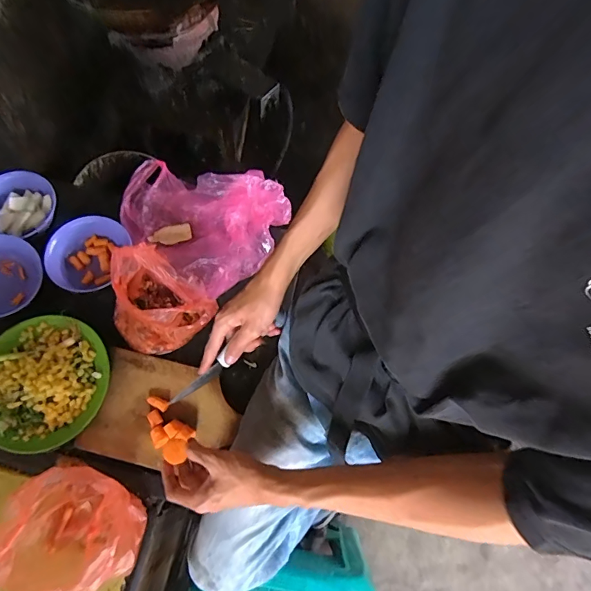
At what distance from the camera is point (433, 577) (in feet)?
4.172

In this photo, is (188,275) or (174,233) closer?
(188,275)

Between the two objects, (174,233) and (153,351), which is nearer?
(153,351)

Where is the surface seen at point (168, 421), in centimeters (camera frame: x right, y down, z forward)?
(-19.8, 19.6, 65.5)

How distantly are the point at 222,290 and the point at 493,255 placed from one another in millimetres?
533

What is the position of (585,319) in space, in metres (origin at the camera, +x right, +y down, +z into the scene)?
(0.158, 0.013, 0.247)

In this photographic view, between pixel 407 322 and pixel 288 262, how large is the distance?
0.233 metres

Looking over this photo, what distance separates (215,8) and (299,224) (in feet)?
2.942

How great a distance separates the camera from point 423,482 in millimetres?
396

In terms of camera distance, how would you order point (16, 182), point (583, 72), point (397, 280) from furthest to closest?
point (16, 182) > point (397, 280) > point (583, 72)

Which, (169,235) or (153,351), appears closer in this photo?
(153,351)

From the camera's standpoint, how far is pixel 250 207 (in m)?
0.774

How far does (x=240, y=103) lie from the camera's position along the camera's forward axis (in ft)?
4.178

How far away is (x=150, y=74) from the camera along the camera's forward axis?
4.072 feet

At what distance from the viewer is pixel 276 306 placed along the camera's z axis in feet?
1.824

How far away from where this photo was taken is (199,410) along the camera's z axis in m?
0.678

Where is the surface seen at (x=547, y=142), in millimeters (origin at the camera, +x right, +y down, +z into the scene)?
(116, -71, 210)

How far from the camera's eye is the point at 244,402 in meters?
0.706

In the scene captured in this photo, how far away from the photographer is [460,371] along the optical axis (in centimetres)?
35.3

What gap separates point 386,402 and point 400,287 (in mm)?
160

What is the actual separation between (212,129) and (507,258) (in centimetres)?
117.1

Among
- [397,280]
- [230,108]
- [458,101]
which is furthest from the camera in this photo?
[230,108]

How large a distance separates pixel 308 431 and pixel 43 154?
1226 mm
